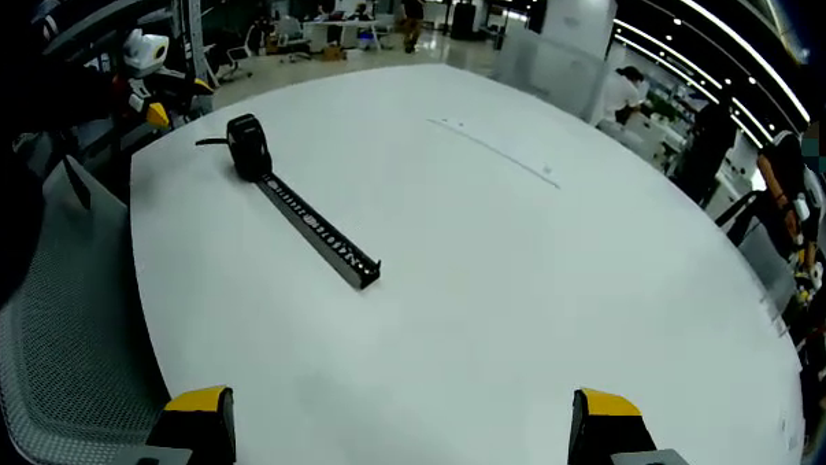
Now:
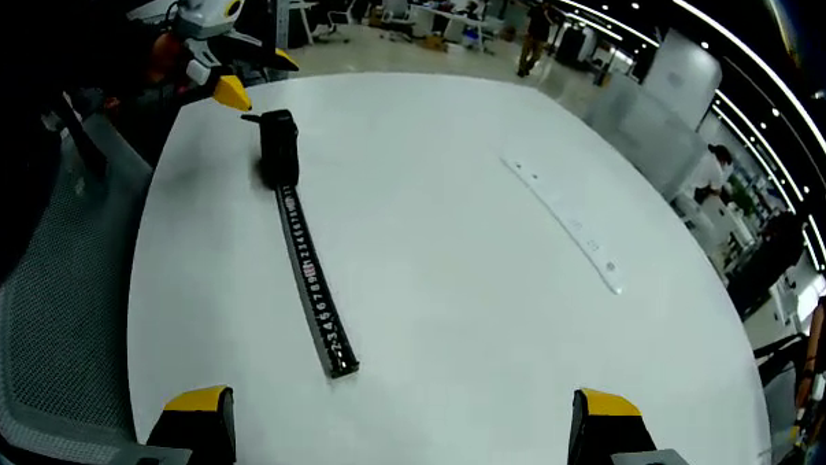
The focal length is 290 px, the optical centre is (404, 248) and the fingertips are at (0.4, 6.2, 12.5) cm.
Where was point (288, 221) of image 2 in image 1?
[278, 197]
